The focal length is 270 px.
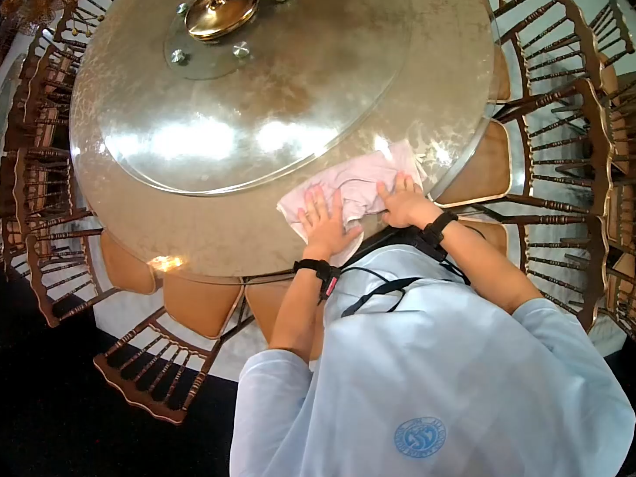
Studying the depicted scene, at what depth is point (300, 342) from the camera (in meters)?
0.386

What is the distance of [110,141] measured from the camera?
57.9 centimetres

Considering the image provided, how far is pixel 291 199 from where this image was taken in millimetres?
582

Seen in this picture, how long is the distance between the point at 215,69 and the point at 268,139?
26.4 centimetres

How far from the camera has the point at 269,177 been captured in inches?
23.47

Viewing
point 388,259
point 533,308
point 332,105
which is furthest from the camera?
point 332,105

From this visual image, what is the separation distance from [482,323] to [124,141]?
2.944 feet

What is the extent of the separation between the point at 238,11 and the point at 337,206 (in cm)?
59.6

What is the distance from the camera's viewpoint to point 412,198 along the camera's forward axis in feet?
1.456

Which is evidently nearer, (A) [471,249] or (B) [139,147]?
(A) [471,249]

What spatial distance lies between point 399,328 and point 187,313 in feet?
2.963

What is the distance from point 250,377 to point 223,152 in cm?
49.2

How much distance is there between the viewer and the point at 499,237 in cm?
85.7

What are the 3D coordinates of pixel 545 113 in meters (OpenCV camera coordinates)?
(1.457, -0.784, 1.108)

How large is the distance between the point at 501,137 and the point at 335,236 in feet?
2.603

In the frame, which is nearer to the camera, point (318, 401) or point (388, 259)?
point (318, 401)

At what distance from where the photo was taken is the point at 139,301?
4.565ft

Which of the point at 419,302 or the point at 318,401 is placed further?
the point at 419,302

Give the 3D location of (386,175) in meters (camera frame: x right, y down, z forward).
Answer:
(0.146, -0.133, 0.549)

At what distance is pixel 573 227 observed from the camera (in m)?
1.249

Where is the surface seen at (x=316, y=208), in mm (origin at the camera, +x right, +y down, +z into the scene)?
(-2, -65, 583)

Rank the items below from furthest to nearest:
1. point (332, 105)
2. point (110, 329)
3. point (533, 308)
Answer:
point (110, 329)
point (332, 105)
point (533, 308)

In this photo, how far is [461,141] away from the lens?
21.08 inches
